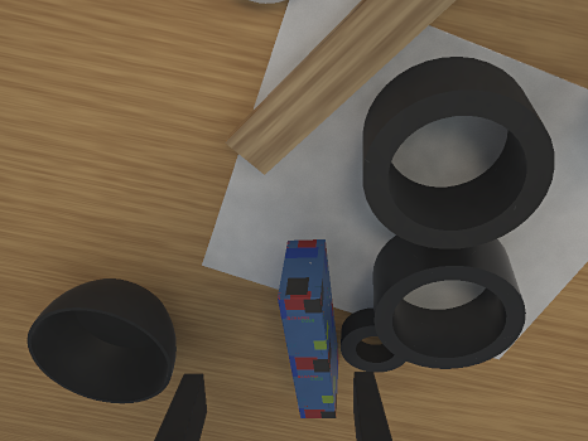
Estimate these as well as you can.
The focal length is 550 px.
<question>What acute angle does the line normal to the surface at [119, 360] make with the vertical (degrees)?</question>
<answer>about 64 deg</answer>
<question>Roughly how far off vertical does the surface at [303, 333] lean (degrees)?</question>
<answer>about 90 deg</answer>
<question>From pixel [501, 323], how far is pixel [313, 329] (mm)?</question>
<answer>about 130 millimeters</answer>
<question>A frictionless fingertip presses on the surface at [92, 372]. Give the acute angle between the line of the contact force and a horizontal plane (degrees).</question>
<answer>about 14 deg</answer>
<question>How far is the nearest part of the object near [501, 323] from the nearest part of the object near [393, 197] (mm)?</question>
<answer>about 14 millimeters</answer>
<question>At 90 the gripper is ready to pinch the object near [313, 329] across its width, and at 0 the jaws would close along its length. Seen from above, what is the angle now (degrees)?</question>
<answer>about 85 deg</answer>
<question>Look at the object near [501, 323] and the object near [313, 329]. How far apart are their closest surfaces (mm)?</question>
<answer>about 33 millimeters</answer>
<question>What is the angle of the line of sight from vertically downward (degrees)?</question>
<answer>about 37 deg</answer>
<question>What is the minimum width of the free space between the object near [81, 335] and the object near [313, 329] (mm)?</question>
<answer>about 97 millimeters</answer>
